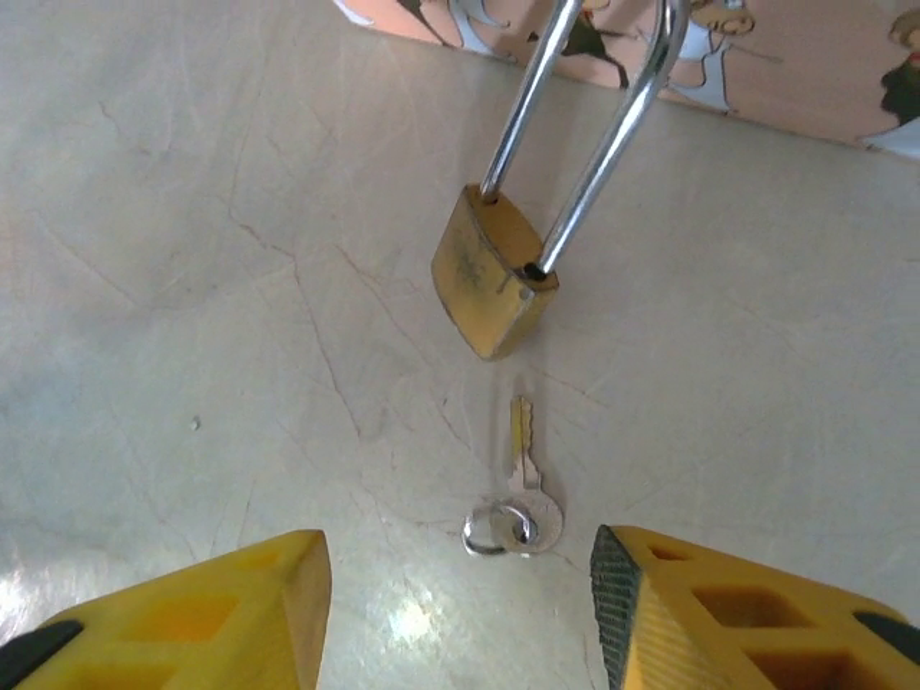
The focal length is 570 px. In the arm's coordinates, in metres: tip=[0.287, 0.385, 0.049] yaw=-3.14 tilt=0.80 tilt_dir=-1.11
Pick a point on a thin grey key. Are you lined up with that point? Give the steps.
Thin grey key: at (525, 476)
Going straight down, the gripper lands at: (527, 540)
Gap right in the image ≈ 0.001 m
Gap up in the image ≈ 0.013 m
Image right, in the arm's axes = (cos(yaw), sin(yaw)) = (cos(-3.14), sin(-3.14)) = (-1.000, -0.002)
Image up, in the arm's axes = (-sin(yaw), cos(yaw)) = (0.002, -1.000)
Move = gap right · image right + gap up · image up = 0.001 · (-1.000, -0.002) + 0.013 · (0.002, -1.000) = (-0.001, -0.013) m
New position = tip + move = (0.287, 0.385) + (-0.001, -0.013) = (0.286, 0.372) m
Distance to move = √((-0.001)² + (-0.013)²) = 0.013 m
Lined up (within 0.02 m)? 0.013 < 0.02, so yes
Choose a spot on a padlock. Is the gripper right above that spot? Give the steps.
Padlock: at (492, 281)
Going straight down, the gripper lands at: (527, 540)
Gap right in the image ≈ 0.003 m
Gap up in the image ≈ 0.051 m
Image right, in the arm's axes = (cos(yaw), sin(yaw)) = (cos(-3.14), sin(-3.14)) = (-1.000, -0.002)
Image up, in the arm's axes = (-sin(yaw), cos(yaw)) = (0.002, -1.000)
Move = gap right · image right + gap up · image up = 0.003 · (-1.000, -0.002) + 0.051 · (0.002, -1.000) = (-0.003, -0.051) m
New position = tip + move = (0.287, 0.385) + (-0.003, -0.051) = (0.284, 0.334) m
Distance to move = √((-0.003)² + (-0.051)²) = 0.051 m
Lined up (within 0.02 m)? 0.051 ≥ 0.02, so no
